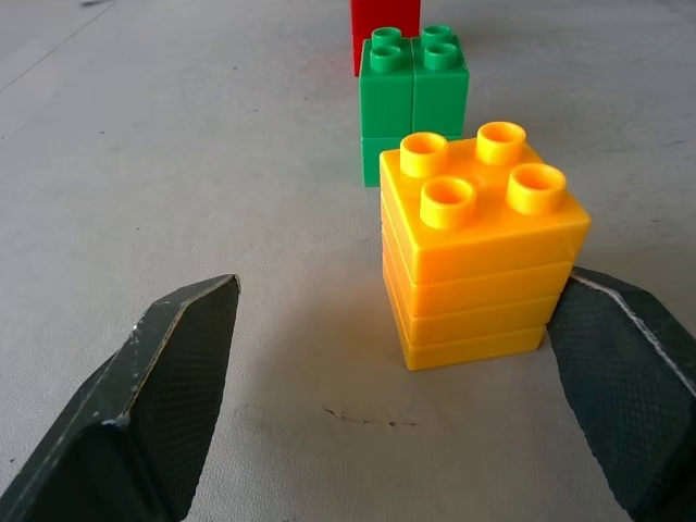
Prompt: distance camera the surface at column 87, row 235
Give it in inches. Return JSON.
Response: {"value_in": 5.3}

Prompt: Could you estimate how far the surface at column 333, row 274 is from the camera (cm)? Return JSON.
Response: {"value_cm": 11.8}

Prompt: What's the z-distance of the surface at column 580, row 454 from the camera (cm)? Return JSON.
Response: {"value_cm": 8.2}

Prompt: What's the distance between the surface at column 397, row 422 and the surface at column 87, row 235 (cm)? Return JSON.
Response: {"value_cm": 11.1}

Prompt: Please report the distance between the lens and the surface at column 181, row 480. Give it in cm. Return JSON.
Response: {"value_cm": 6.7}

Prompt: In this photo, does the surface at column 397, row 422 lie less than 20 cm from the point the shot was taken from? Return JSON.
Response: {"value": true}

